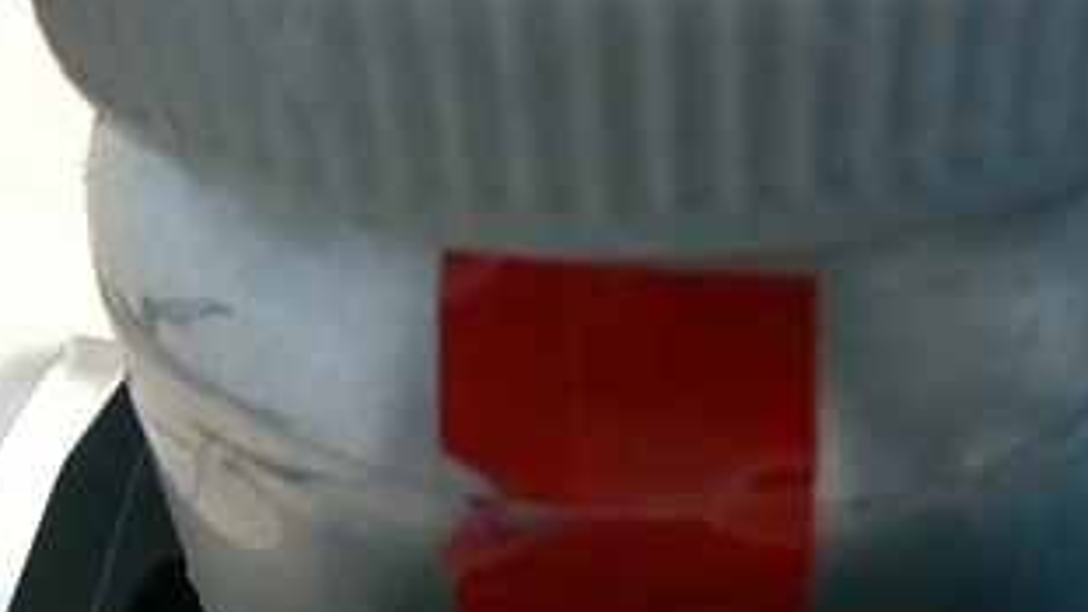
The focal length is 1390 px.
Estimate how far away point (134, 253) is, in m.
0.066
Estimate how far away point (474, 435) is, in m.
0.059
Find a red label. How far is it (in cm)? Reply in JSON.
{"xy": [631, 403], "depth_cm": 5.8}
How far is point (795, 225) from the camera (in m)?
0.052
